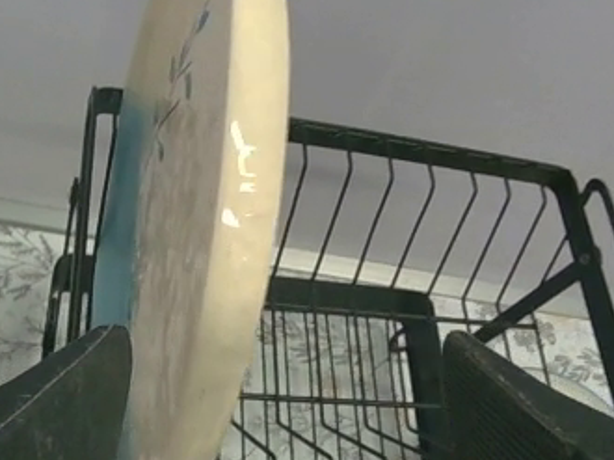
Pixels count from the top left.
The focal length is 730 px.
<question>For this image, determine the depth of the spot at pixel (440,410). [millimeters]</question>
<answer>527</answer>
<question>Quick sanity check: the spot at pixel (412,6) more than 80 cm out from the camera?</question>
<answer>No.</answer>
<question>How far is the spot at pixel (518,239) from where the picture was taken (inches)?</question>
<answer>24.6</answer>
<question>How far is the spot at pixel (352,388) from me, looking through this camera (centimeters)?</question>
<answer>57.6</answer>
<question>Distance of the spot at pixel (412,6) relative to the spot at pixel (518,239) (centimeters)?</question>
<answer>26.8</answer>
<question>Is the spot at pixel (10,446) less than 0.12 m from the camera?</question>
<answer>Yes.</answer>
